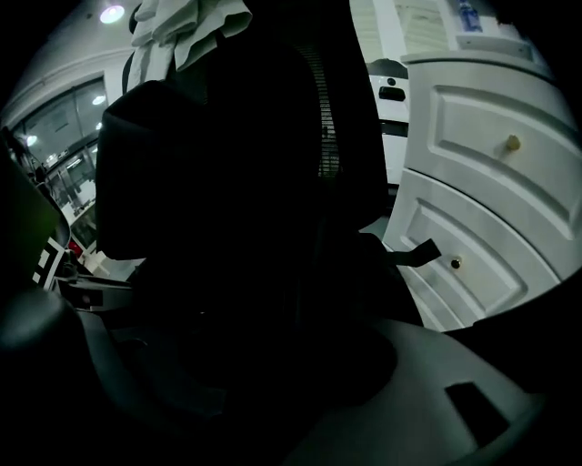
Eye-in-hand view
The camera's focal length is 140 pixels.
Please estimate how far the spot at pixel column 407, row 180 lies from the spot at pixel column 396, row 174. [cm] Return JSON.
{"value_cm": 80.7}

Would you say the spot at pixel column 405, row 221 sits under 61 centimeters away from the camera? Return JSON.
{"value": true}

Estimate the distance from the camera to the spot at pixel column 407, row 180. [cm] Return JSON.
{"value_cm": 22.4}

Need the closer of the spot at pixel column 416, row 238 and the spot at pixel column 386, row 139 to the camera. Return JSON.
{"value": "spot at pixel column 416, row 238"}

Range to the spot at pixel column 392, row 186 in cm? Return JSON.
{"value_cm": 84.4}

